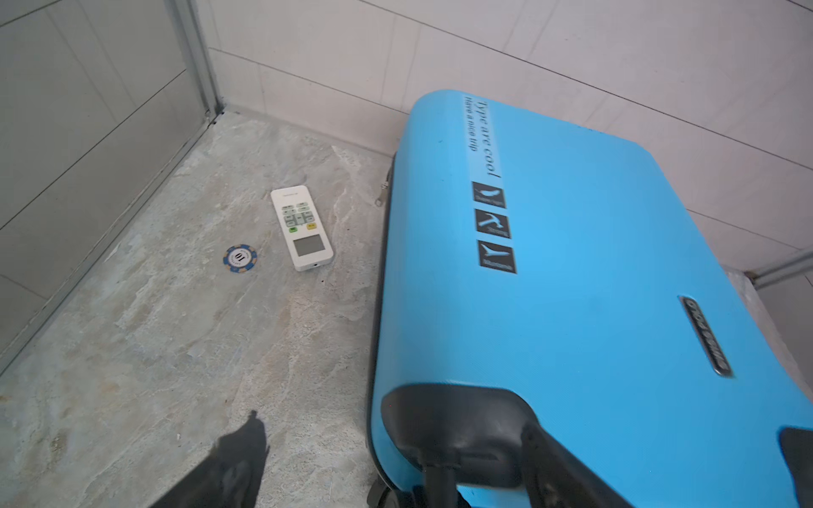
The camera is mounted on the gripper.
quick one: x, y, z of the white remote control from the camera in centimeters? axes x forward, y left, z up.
[40.2, 12.8, 5.1]
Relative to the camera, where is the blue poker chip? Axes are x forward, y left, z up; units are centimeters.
[38.0, 20.2, 1.8]
